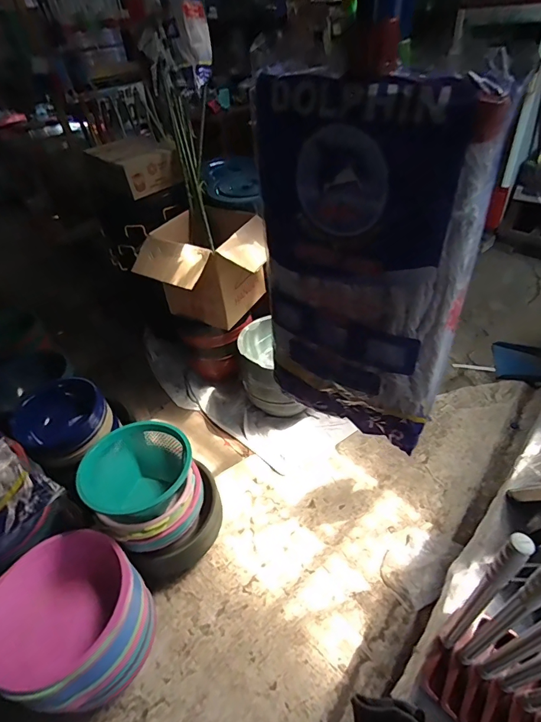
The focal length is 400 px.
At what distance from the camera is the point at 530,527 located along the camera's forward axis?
1.123m

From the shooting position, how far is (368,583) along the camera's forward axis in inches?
55.40

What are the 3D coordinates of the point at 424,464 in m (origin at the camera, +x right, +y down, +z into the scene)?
(0.654, 0.439, 1.709)

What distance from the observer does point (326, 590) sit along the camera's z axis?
1.401m

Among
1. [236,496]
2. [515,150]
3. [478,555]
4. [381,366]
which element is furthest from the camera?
[515,150]

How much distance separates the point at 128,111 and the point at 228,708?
2.650 meters

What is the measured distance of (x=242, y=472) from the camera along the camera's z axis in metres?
1.755

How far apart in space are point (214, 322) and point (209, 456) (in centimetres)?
60.1

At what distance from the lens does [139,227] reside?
1.860 metres

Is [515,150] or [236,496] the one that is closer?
[236,496]

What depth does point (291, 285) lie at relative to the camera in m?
0.349

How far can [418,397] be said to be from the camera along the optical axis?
35.4cm

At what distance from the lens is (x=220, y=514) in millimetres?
1504

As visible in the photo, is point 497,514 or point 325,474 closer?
point 497,514

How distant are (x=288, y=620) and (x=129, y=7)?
2697 millimetres

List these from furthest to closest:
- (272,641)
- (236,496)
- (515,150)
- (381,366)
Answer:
(515,150) → (236,496) → (272,641) → (381,366)

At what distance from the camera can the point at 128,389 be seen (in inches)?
86.90

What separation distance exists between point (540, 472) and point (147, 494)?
1116 millimetres

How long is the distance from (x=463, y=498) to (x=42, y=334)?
1.965 meters

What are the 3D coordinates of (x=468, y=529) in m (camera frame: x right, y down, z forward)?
(0.746, 0.632, 1.518)

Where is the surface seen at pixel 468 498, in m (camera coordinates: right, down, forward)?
(0.770, 0.533, 1.568)

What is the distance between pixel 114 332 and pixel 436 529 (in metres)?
1.965
